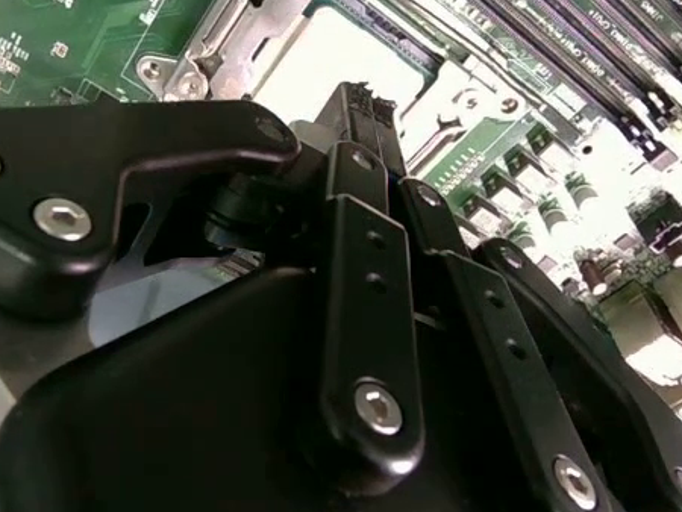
[request] I want to know how far the spot at pixel 259,61 is from the camera. (in cm)
[reply] 17.2
[request] I want to know how far the spot at pixel 234,120 is from the camera. (in cm)
[reply] 11.2
[request] I want to know how far the spot at pixel 479,67 is from the camera. (in cm)
[reply] 17.9
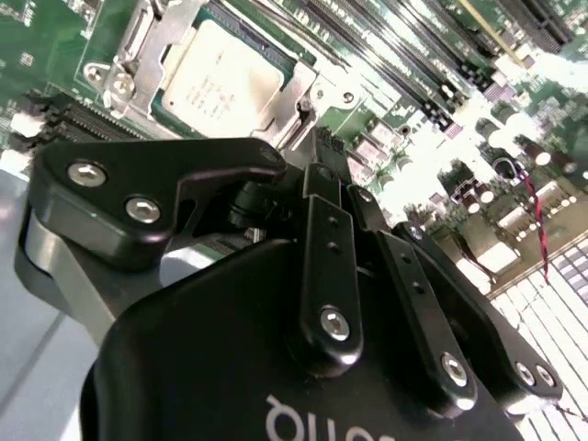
[request] I want to know how far the spot at pixel 524,347 is from the camera. (in cm)
[reply] 9.9
[request] I want to know how far the spot at pixel 175,78 is from the camera. (in cm)
[reply] 15.1
[request] I want to know how far the spot at pixel 408,171 is from the camera. (in cm)
[reply] 17.7
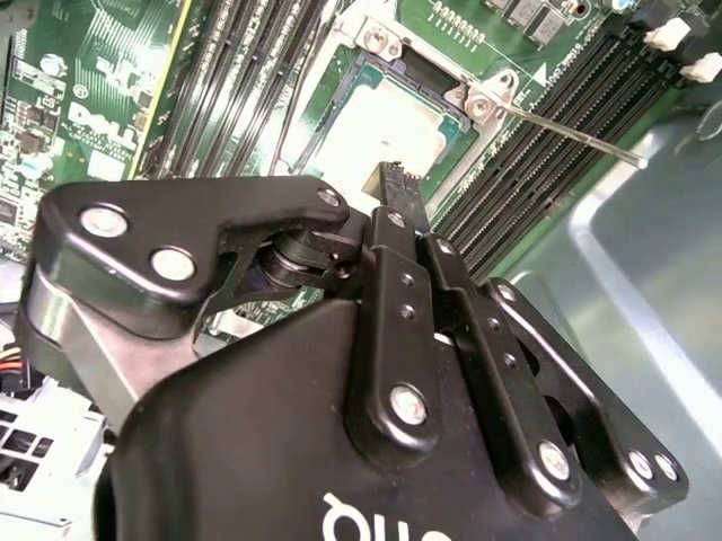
[request] I want to know how far the spot at pixel 100,162 is from the camera. (in cm)
[reply] 19.2
[request] I want to know how far the spot at pixel 249,36 is from the camera. (in cm)
[reply] 16.0
[request] I want to know how far the spot at pixel 25,152 is from the camera. (in cm)
[reply] 18.8
